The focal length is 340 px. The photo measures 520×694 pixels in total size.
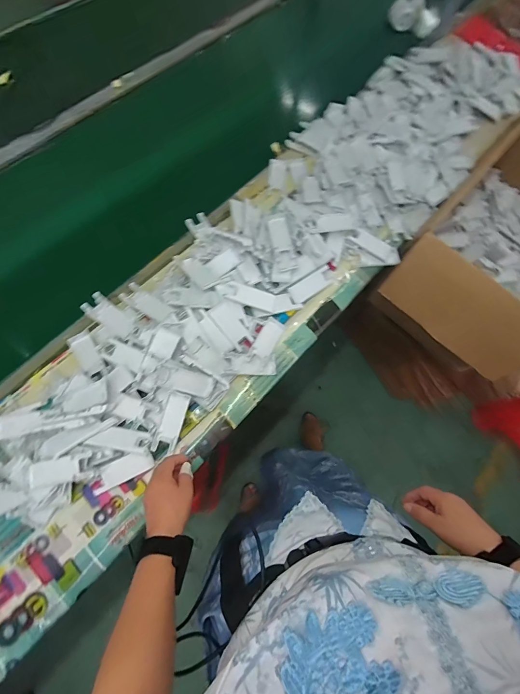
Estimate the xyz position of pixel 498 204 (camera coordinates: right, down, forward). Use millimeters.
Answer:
(653, -390, 926)

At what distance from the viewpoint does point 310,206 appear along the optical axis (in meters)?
0.72

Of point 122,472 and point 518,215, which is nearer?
point 122,472

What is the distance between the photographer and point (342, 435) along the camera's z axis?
1333 mm

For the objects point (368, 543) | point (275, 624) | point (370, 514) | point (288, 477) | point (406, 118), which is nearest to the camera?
point (275, 624)

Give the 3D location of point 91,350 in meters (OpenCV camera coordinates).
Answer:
(-0.308, 0.006, 0.618)

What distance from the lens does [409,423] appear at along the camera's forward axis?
1333 millimetres

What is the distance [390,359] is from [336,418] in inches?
12.72

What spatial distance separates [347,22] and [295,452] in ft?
4.58

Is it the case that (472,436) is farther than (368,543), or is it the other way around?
(472,436)

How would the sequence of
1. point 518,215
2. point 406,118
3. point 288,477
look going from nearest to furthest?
point 288,477, point 406,118, point 518,215

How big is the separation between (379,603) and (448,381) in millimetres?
1001

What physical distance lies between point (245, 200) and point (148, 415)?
1.595ft

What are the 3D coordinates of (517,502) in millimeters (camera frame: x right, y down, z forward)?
(970, 586, 1272)

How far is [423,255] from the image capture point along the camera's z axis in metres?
0.71

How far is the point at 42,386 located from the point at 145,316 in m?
0.22

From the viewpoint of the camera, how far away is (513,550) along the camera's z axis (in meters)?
0.40

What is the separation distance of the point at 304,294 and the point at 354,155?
14.22 inches

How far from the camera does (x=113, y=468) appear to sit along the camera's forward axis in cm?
55.4

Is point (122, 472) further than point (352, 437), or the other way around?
point (352, 437)

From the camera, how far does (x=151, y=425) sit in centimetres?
58.2

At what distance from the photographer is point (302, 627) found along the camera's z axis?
207mm

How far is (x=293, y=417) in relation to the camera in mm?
1340
